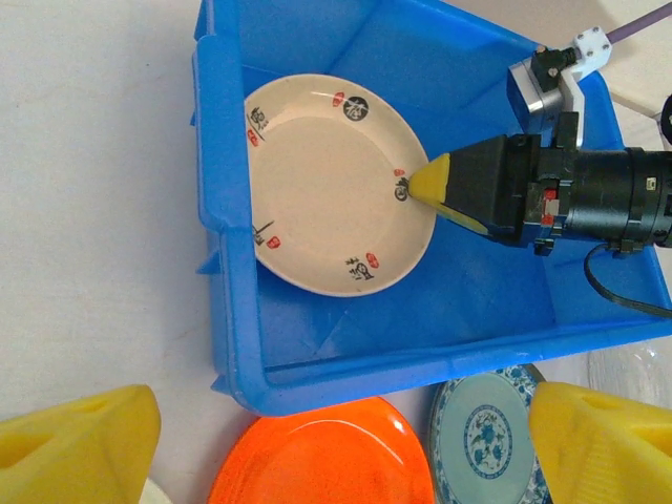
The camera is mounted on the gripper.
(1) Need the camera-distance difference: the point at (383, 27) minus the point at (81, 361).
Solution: approximately 7.1 cm
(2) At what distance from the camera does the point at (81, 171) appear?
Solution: approximately 23.0 cm
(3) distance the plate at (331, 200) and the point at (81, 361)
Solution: approximately 17.2 cm
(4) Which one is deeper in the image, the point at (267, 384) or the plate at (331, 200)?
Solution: the plate at (331, 200)
